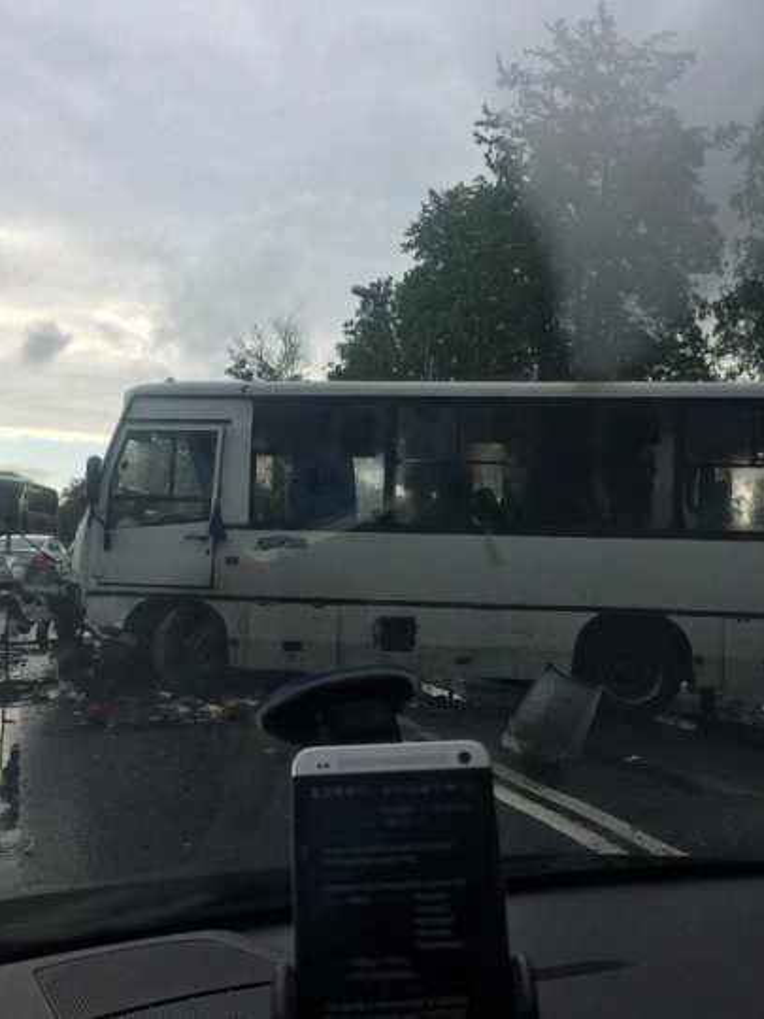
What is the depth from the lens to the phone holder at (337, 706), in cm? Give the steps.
Edges: (257, 712), (411, 702)
True size across the view: about 25.1 cm
Size in the image = sqrt((411 - 257)^2 + (712 - 702)^2) = 154 px
Focal length: about 1180 px
Depth = focal length * true size / size in the image = 1180 * 25.1 / 154 = 192.3 cm
